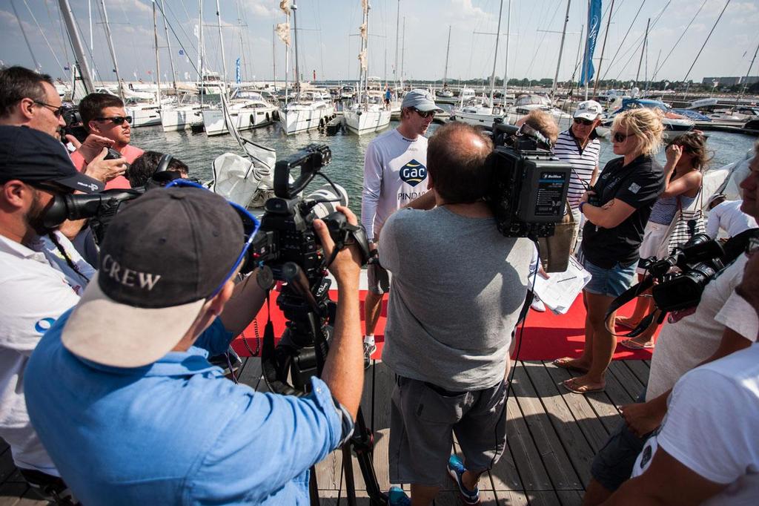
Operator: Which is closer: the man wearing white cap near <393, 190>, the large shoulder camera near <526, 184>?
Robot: large shoulder camera
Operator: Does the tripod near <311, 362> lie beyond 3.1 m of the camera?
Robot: No.
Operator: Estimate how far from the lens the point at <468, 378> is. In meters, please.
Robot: 1.60
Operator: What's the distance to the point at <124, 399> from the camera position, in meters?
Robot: 0.88
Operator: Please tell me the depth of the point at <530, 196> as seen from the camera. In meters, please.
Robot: 1.36
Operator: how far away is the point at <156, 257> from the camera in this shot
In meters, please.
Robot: 0.88
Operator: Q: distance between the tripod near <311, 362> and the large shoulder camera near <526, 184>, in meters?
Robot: 0.89
